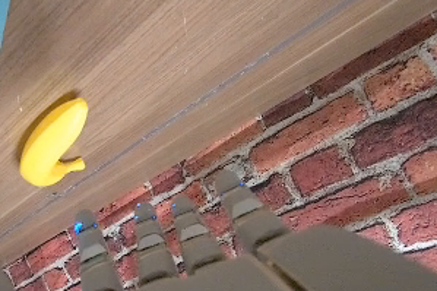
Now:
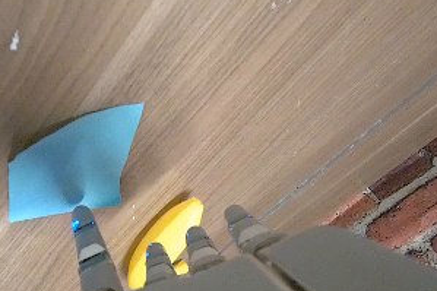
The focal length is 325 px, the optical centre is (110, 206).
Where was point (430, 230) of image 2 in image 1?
[293, 158]
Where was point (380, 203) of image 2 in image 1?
[265, 130]
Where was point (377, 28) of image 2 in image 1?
out of view
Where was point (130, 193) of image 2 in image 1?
[11, 84]
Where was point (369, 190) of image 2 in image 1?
[260, 117]
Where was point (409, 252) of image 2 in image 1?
[274, 174]
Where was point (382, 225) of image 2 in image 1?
[261, 149]
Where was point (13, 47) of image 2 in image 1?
out of view
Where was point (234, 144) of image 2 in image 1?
[121, 51]
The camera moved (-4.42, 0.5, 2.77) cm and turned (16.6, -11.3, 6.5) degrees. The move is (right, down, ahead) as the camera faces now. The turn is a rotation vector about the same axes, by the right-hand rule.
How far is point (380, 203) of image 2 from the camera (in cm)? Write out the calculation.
In image 1: (265, 130)
Lens distortion: small, but non-square pixels can throw off triangulation
Depth ≈ 55.2 cm
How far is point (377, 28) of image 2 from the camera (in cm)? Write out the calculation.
In image 1: out of view, so can't triangulate
Depth ≈ 23.2 cm
